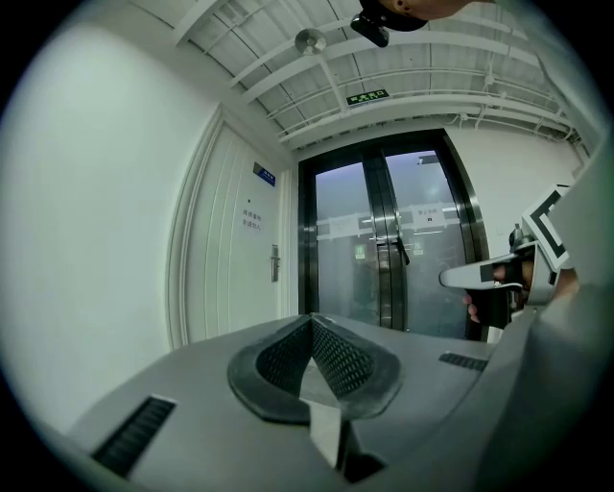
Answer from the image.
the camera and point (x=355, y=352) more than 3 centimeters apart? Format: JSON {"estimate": true}
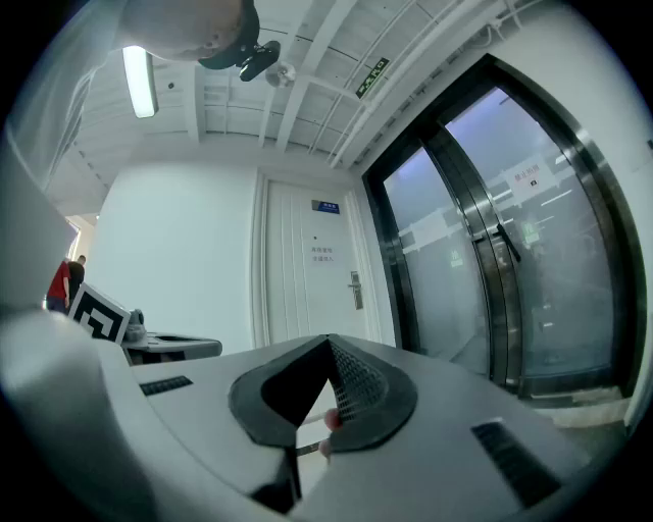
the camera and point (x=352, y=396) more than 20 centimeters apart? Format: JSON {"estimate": false}
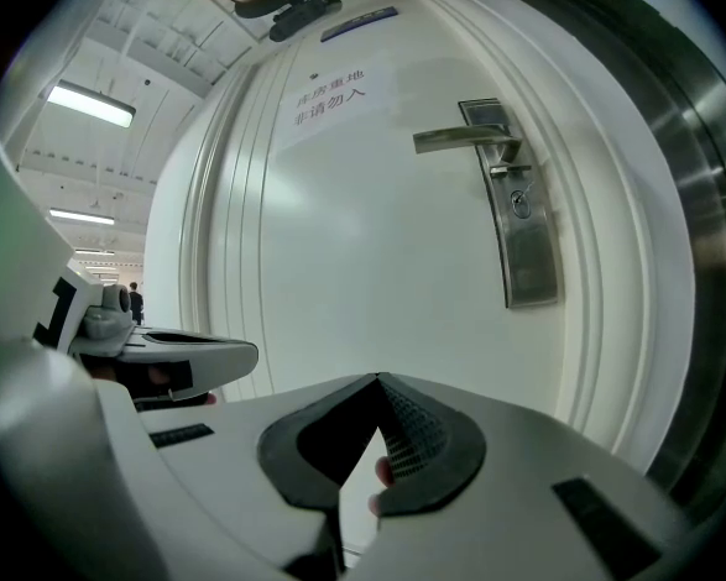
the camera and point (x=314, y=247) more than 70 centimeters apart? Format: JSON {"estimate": false}
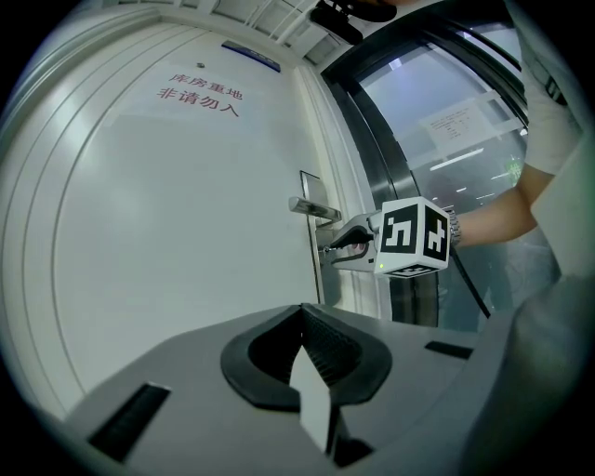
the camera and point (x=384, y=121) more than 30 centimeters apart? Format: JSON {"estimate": true}
